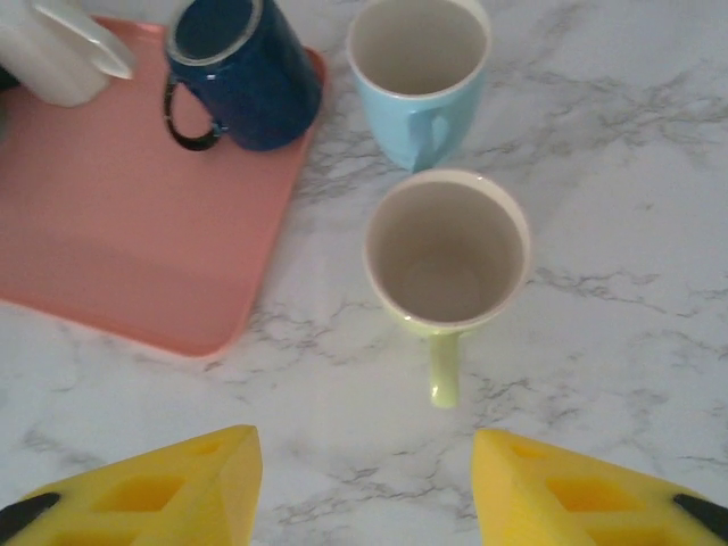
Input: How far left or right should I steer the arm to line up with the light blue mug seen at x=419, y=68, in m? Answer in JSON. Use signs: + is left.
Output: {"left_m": -0.034}
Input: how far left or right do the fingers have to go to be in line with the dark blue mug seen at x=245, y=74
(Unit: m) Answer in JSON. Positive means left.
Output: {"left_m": 0.079}
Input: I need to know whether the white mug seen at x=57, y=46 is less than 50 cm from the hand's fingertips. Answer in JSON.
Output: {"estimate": true}
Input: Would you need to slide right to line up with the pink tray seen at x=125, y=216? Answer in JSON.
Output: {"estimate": false}
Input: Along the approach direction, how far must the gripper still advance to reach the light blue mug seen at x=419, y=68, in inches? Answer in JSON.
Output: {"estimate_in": 10.2}
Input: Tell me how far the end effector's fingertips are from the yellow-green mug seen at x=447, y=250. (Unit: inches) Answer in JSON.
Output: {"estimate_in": 9.1}
